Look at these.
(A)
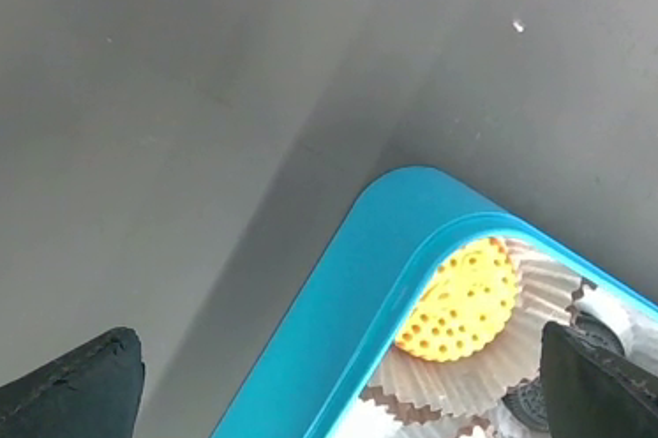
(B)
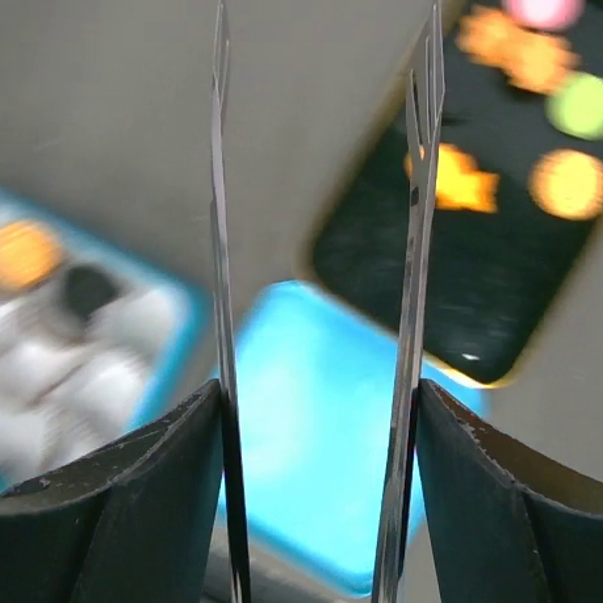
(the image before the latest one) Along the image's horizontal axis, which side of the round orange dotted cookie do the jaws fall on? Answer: left
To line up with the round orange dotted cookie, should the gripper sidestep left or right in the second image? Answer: left
